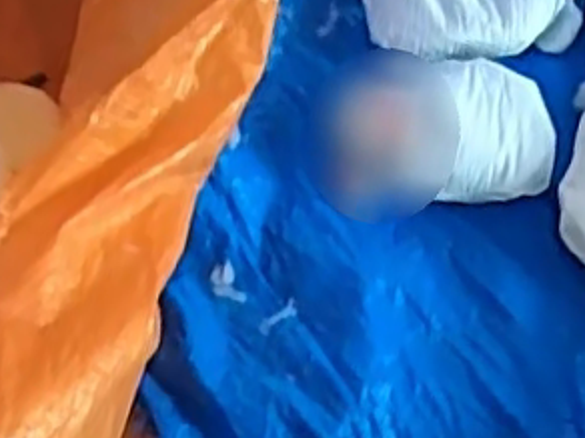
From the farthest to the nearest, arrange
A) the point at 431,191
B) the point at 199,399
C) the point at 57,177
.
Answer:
the point at 431,191, the point at 199,399, the point at 57,177

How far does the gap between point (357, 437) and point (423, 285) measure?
14.1cm

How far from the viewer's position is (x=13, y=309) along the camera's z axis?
2.257 ft

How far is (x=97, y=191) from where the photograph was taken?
0.76m

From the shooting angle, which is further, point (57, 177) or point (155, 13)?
point (155, 13)

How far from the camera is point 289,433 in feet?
2.65

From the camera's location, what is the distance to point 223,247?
2.902ft

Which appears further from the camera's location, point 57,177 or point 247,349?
point 247,349

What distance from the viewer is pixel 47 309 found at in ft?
2.28

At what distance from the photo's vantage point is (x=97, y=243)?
745 millimetres

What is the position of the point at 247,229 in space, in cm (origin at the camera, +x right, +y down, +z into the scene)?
(-3.6, 0.8, 89.6)

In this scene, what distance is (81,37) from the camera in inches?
36.72

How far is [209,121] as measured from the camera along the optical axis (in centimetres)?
81.7

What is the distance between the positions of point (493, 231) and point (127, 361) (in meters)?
0.36

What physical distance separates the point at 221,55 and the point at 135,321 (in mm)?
224

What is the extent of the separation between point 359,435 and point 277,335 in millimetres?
99

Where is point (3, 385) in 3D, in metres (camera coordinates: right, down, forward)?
(-0.166, 0.095, 0.645)

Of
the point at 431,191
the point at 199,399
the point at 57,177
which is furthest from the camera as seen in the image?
the point at 431,191

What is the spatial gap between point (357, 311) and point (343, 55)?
0.815 ft

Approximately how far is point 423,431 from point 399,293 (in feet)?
0.37

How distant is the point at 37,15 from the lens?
0.96 m

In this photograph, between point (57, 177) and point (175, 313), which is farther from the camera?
point (175, 313)

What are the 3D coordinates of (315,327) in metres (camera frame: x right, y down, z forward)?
(0.018, 0.083, 0.860)
